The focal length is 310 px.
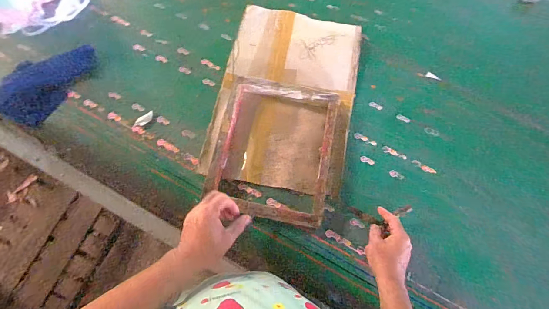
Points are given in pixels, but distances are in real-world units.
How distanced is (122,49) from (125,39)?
3.7 cm

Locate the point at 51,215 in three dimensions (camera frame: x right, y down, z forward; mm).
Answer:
(-1143, 312, 1590)

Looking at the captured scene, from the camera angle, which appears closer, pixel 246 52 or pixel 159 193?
pixel 159 193

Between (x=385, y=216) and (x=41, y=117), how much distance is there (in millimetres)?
872

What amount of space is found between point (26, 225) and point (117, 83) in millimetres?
1310

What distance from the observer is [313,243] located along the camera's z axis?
2.326 ft

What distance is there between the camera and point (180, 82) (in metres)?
0.83

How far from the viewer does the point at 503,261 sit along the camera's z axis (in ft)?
2.29

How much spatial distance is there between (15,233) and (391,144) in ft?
6.23

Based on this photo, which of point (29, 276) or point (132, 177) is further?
point (29, 276)

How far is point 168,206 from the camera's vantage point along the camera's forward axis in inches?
29.12

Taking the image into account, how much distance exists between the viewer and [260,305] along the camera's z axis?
0.43 meters

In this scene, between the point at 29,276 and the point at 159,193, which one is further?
the point at 29,276

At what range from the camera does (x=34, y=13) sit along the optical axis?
34.53 inches

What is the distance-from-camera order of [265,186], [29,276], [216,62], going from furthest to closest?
[29,276]
[216,62]
[265,186]

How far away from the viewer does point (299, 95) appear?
2.514ft

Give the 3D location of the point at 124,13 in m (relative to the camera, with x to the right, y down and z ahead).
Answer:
(-0.446, -0.419, 0.918)

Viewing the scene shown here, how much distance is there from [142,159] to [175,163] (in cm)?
8.6

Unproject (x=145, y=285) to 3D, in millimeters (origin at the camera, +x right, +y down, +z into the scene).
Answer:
(-204, 206, 488)

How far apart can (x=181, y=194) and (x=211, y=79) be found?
31.5cm

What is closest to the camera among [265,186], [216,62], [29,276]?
[265,186]

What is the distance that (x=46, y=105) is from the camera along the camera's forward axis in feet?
2.59

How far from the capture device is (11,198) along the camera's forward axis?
167.4 cm
